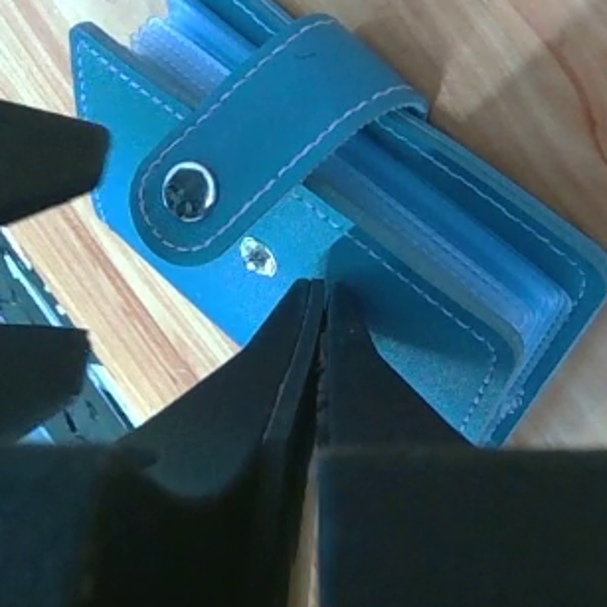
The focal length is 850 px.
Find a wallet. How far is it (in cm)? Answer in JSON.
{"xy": [285, 176], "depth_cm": 13.2}
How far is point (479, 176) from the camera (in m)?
0.135
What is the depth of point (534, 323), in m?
0.132
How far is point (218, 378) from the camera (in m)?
0.098
